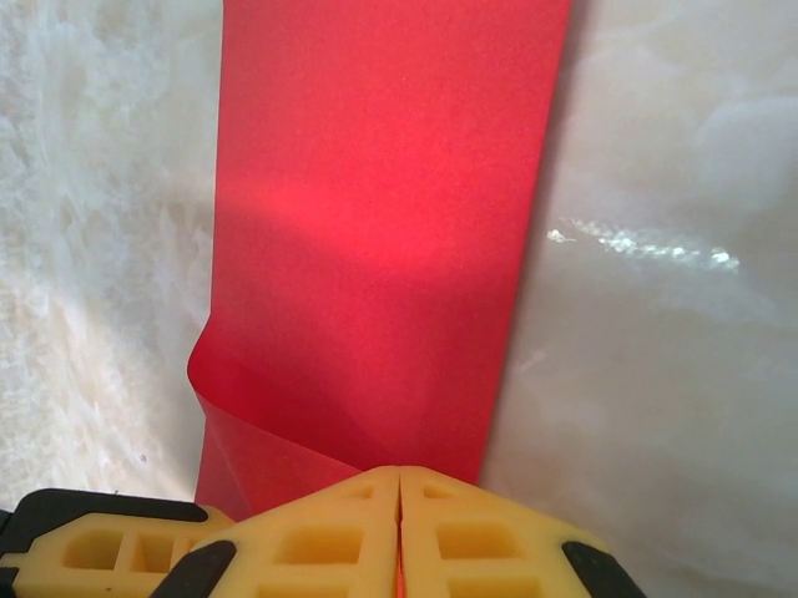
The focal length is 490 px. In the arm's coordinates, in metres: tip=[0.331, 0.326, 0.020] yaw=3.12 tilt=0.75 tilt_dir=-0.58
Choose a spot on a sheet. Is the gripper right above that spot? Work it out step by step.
Sheet: pixel (385, 199)
Spot straight below the gripper: (427, 475)
Error right in the picture ~ -0.007 m
Error up in the picture ~ 0.056 m
Picture right, in the arm's axes = (cos(yaw), sin(yaw)) = (cos(3.12), sin(3.12)) = (-1.000, 0.022)
Picture up, in the arm's axes = (-sin(yaw), cos(yaw)) = (-0.022, -1.000)
Move = error right * picture right + error up * picture up = -0.007 * (-1.000, 0.022) + 0.056 * (-0.022, -1.000) = (0.006, -0.056) m
Goal = tip + move = (0.331, 0.326) + (0.006, -0.056) = (0.337, 0.270) m
Distance to move = sqrt(0.006**2 + (-0.056)**2) = 0.056 m
Lined up (within 0.02 m)? 0.056 >= 0.02, so no
